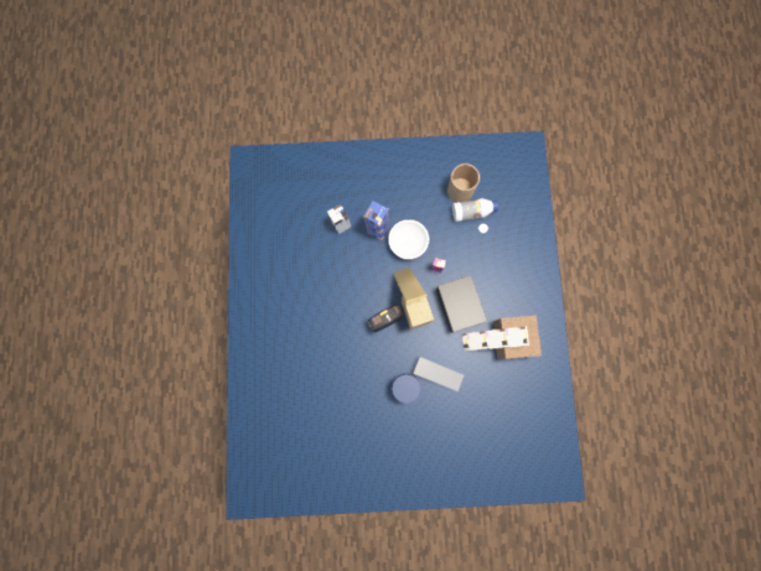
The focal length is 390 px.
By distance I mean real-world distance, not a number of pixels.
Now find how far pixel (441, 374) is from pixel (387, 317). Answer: 0.204 m
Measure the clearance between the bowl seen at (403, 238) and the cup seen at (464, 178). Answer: 0.117 m
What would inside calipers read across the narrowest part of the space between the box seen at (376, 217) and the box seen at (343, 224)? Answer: 0.047 m
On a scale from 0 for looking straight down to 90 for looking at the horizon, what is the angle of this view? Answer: 10°
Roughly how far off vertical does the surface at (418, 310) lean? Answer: 90°
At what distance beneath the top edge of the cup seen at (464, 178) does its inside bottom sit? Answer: 0.076 m
